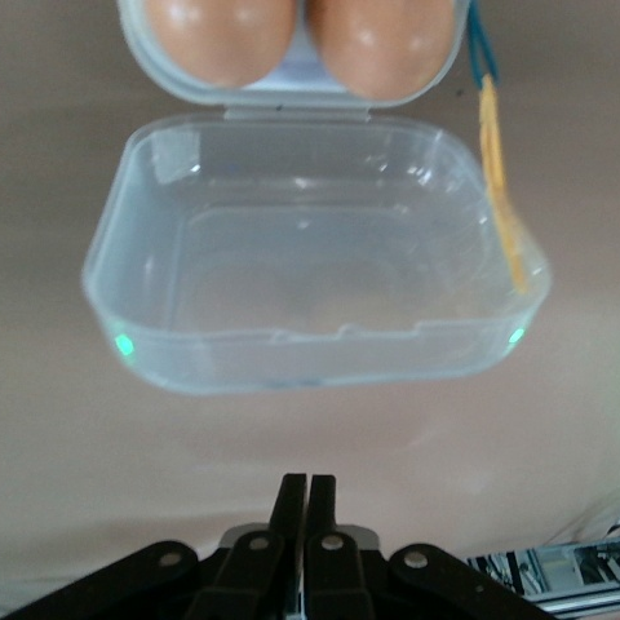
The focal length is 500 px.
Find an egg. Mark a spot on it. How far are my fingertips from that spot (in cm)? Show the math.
Where the fingertips would meet: pixel (309, 504), depth ≈ 16.4 cm
Egg: pixel (229, 44), depth ≈ 13.6 cm
Ahead = object depth − fingertip depth = 13.6 − 16.4 = -2.8 cm
Right of the fingertips ≈ -2.0 cm
Down from the fingertips ≈ -13.6 cm
Total distance = √(ahead² + right² + down²) = √((-2.8)² + (-2.0)² + (-13.6)²) = 14.0 cm
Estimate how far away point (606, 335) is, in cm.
36.0
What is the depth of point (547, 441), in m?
0.476
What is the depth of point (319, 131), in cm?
20.9
